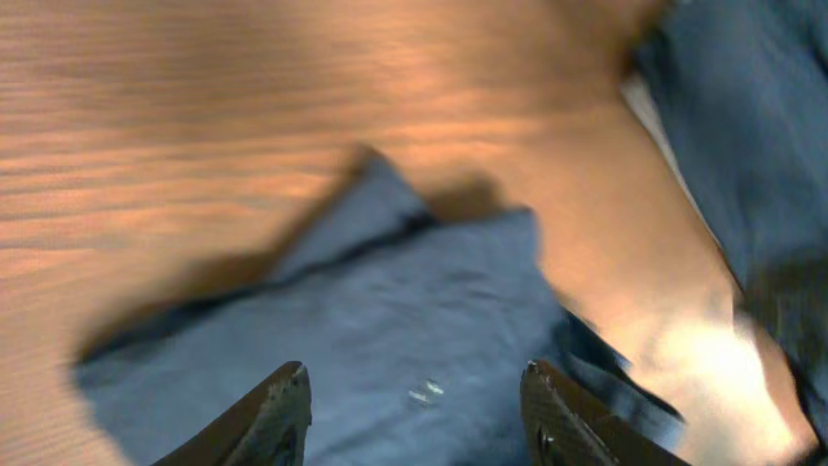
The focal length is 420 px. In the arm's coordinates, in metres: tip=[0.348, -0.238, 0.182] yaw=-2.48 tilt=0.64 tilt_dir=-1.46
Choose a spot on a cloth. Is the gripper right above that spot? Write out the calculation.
Cloth: pixel (406, 303)
Spot straight below the gripper: (315, 312)
Gap right in the picture ≈ 0.055 m
Gap up in the picture ≈ 0.004 m
Picture right, in the arm's axes = (cos(yaw), sin(yaw)) = (cos(-2.48), sin(-2.48)) = (-0.789, -0.614)
Picture up, in the arm's axes = (-sin(yaw), cos(yaw)) = (0.614, -0.789)
Move = gap right × picture right + gap up × picture up = 0.055 × (-0.789, -0.614) + 0.004 × (0.614, -0.789) = (-0.041, -0.037) m
New position = tip + move = (0.348, -0.238) + (-0.041, -0.037) = (0.307, -0.275) m
Distance to move = √((-0.041)² + (-0.037)²) = 0.055 m
Lined up (within 0.02 m)? 0.055 ≥ 0.02, so no
